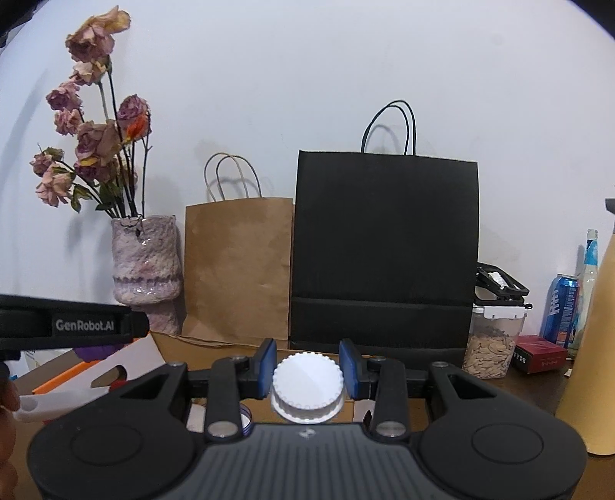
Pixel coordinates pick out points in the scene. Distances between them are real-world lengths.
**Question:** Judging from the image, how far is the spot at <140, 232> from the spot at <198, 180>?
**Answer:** Best guess: 16.2 cm.

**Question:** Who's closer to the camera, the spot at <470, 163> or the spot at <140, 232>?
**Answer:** I'd say the spot at <470, 163>.

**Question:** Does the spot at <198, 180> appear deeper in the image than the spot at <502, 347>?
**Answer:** yes

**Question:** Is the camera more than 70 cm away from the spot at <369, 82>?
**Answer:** no

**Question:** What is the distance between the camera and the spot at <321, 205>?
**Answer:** That's 36.6 cm.

